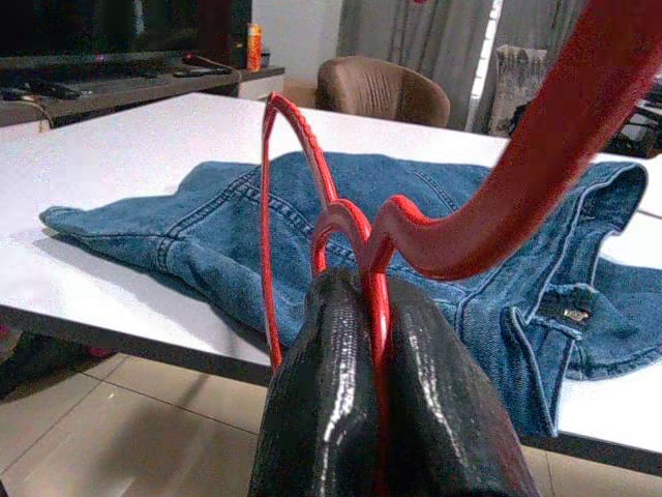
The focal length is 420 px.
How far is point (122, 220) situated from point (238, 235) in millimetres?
86

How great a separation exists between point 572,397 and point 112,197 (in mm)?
383

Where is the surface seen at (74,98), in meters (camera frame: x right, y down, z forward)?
(-0.702, -0.400, 1.104)

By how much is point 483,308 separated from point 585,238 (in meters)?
0.148

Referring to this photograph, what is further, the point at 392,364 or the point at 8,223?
the point at 8,223

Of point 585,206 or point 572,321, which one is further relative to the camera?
point 585,206

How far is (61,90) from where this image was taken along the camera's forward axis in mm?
1102

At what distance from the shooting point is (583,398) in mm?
223

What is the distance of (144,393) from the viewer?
3.219 ft

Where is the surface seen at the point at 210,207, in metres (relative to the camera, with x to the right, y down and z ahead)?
(-0.090, -0.029, 0.295)

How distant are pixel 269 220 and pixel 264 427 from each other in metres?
0.227

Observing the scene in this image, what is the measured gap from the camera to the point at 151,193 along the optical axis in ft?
1.278

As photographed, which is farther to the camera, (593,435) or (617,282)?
(617,282)

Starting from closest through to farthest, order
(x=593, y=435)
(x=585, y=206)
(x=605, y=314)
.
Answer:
(x=593, y=435)
(x=605, y=314)
(x=585, y=206)

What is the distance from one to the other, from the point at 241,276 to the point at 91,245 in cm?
12.2

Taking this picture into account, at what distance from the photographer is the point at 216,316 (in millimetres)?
246

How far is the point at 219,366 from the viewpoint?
0.224 metres

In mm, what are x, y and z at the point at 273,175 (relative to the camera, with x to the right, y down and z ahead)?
(-46, -52, 301)

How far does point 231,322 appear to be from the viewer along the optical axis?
243 mm

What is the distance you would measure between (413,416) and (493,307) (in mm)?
155

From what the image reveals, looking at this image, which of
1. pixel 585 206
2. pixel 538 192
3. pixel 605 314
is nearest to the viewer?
pixel 538 192

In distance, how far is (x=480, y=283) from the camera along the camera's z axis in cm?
25.8

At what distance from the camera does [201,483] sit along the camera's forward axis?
0.824 meters
